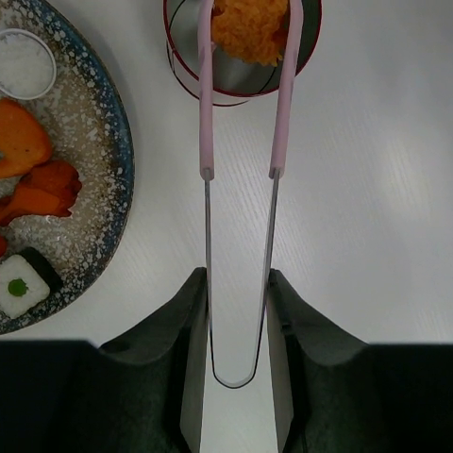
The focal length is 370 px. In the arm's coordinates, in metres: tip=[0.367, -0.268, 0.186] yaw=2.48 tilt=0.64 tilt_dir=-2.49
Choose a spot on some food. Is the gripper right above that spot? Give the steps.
Food: pixel (23, 141)
Going straight down, the gripper lands at: (205, 203)
Error right in the image ≈ -0.126 m
Error up in the image ≈ 0.051 m
Image right, in the arm's axes = (cos(yaw), sin(yaw)) = (cos(2.48), sin(2.48)) = (-0.789, 0.614)
Image up, in the arm's axes = (-sin(yaw), cos(yaw)) = (-0.614, -0.789)
Move = error right · image right + error up · image up = -0.126 · (-0.789, 0.614) + 0.051 · (-0.614, -0.789) = (0.068, -0.118) m
New position = tip + move = (0.367, -0.268) + (0.068, -0.118) = (0.435, -0.386) m
Length of the move = √(0.068² + (-0.118)²) = 0.136 m
Lined up (within 0.02 m)? 0.136 ≥ 0.02, so no
